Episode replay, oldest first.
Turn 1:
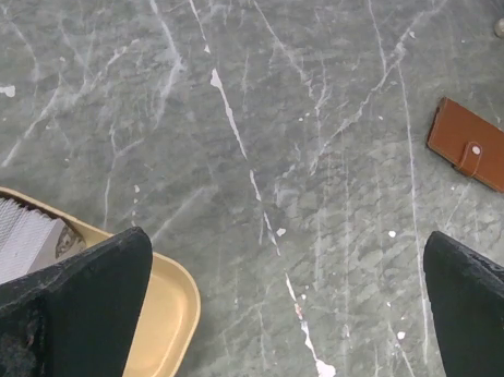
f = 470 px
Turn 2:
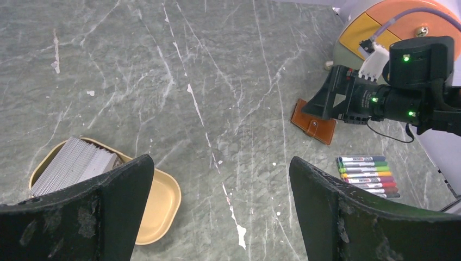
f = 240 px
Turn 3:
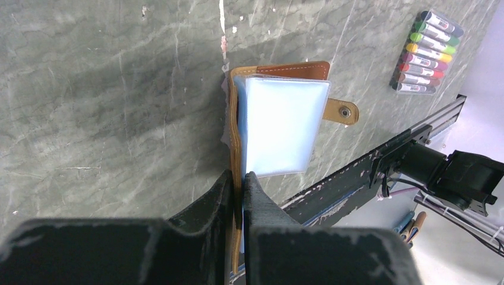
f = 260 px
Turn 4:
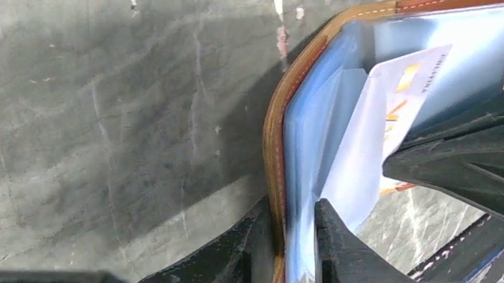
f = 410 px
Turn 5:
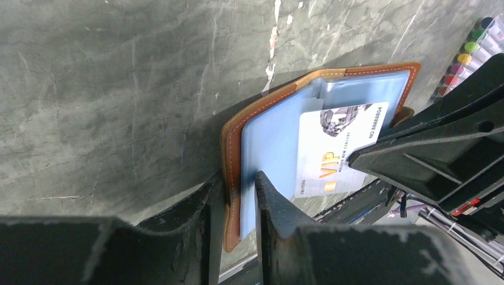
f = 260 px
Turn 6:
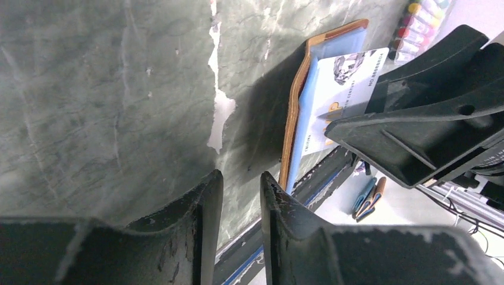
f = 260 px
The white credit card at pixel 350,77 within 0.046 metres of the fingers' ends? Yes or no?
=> No
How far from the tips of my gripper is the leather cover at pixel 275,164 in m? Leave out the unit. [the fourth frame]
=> 0.022
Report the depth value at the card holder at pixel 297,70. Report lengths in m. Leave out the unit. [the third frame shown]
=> 0.202
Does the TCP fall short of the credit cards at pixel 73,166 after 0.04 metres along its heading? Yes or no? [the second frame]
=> Yes
